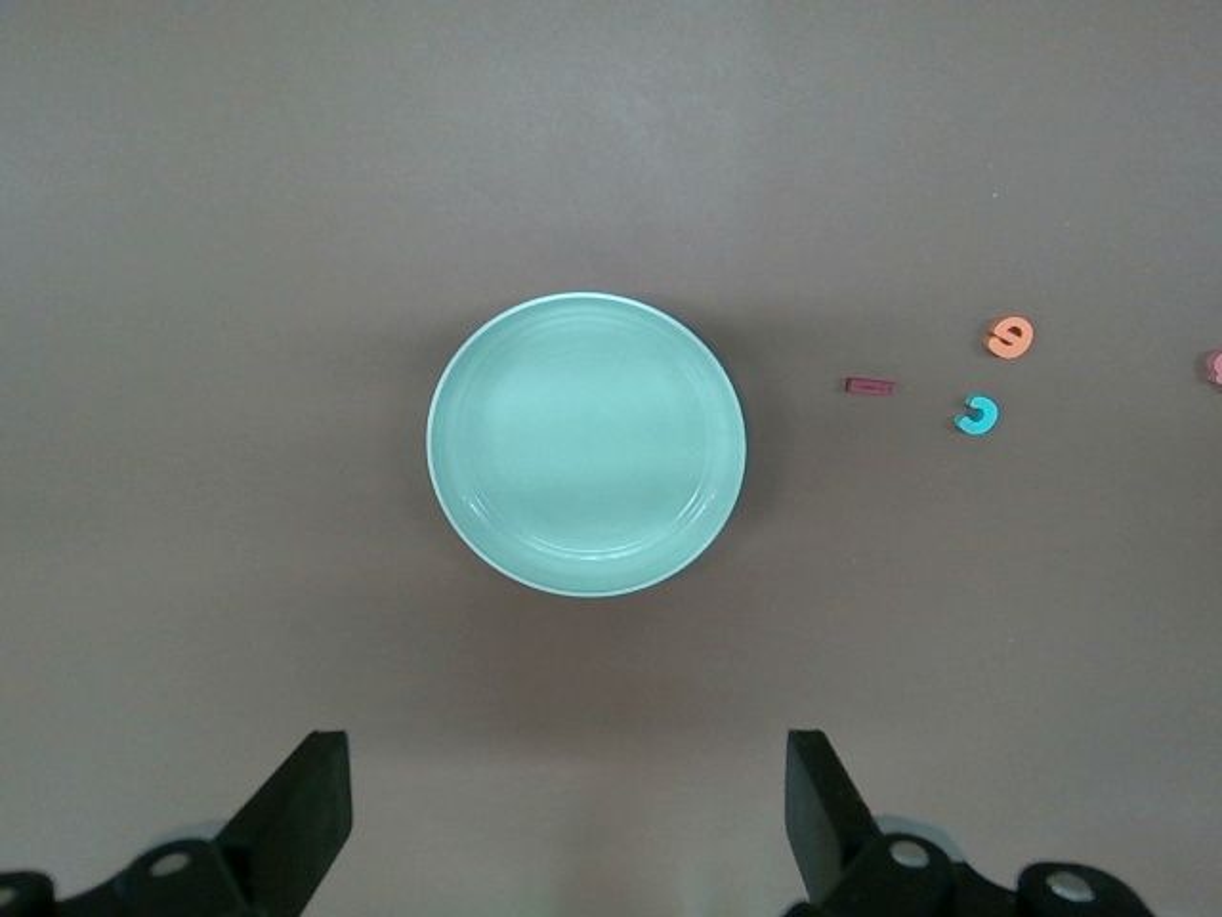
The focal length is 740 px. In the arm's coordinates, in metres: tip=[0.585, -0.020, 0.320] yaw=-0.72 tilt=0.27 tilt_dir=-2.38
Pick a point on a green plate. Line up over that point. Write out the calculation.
Green plate: at (587, 438)
Where the gripper would land: (611, 385)
Gap right in the image ≈ -0.016 m
Gap up in the image ≈ -0.034 m
Image right, in the arm's axes = (cos(yaw), sin(yaw)) = (cos(-0.72), sin(-0.72)) = (0.752, -0.659)
Image up, in the arm's axes = (-sin(yaw), cos(yaw)) = (0.659, 0.752)
Move = gap right · image right + gap up · image up = -0.016 · (0.752, -0.659) + (-0.034) · (0.659, 0.752) = (-0.034, -0.015) m
New position = tip + move = (0.585, -0.020) + (-0.034, -0.015) = (0.551, -0.035) m
Length of the move = √((-0.034)² + (-0.015)²) = 0.037 m
Already lined up (within 0.02 m)? 0.037 ≥ 0.02, so no
